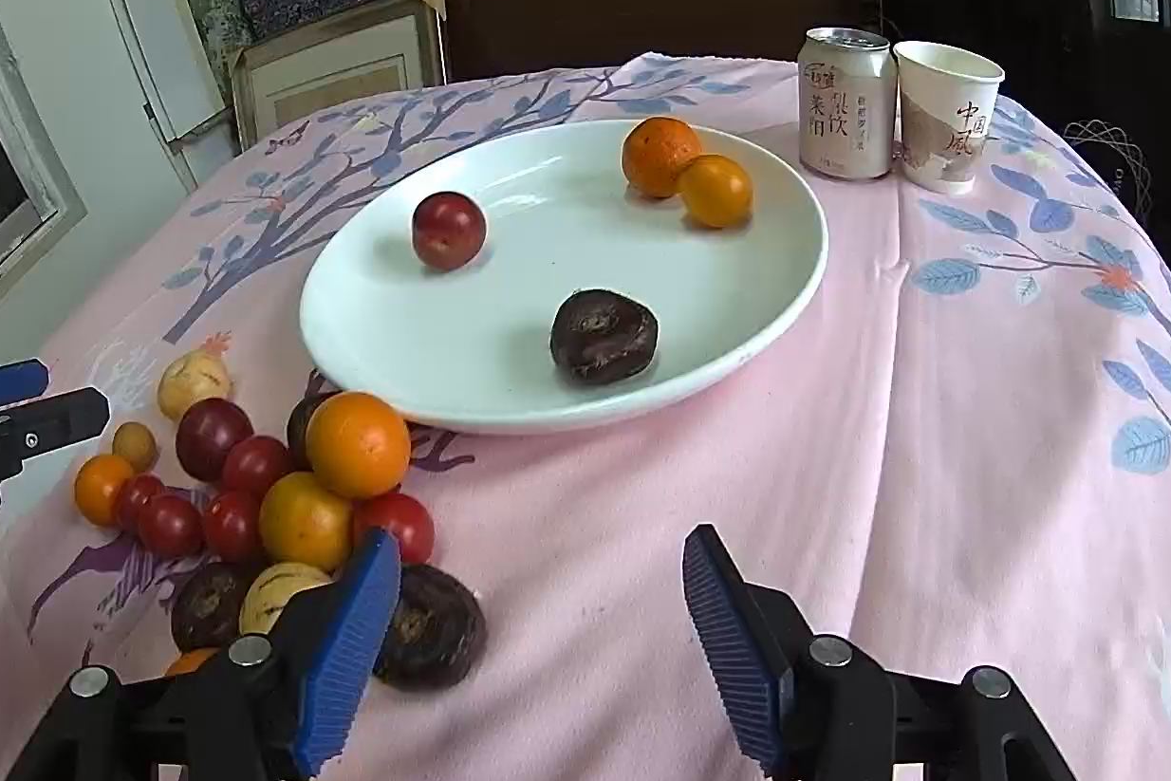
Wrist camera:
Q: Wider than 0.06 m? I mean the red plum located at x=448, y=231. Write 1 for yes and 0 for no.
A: 0
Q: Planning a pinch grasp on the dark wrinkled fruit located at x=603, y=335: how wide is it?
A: approximately 0.041 m
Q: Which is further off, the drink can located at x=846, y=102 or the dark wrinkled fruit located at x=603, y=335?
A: the drink can
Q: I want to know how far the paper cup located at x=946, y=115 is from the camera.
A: approximately 0.247 m
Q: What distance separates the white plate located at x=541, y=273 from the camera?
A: approximately 0.292 m
